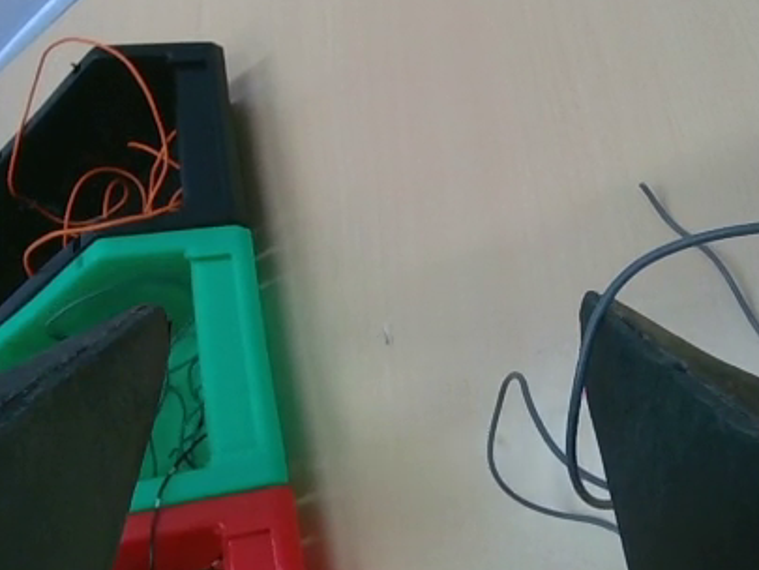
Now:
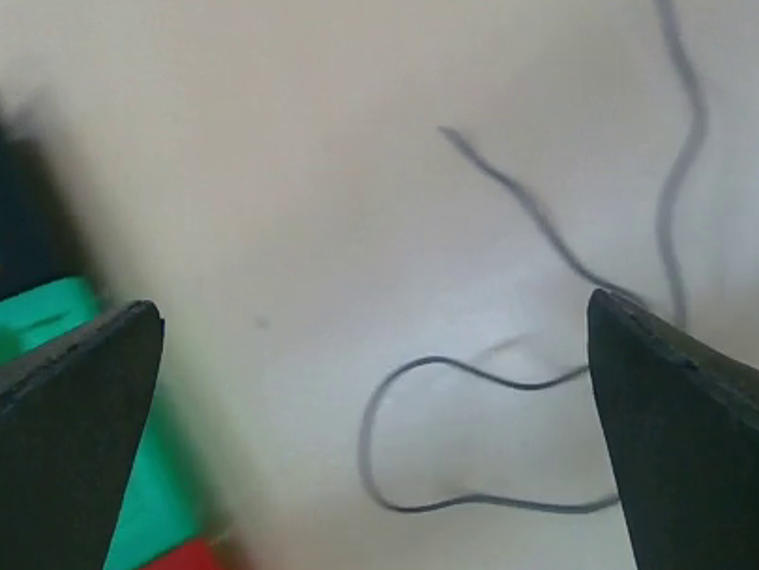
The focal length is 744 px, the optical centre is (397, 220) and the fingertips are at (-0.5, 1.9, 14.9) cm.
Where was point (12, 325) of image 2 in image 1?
[186, 252]
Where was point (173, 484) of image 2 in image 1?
[278, 432]
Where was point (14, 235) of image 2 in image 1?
[203, 180]
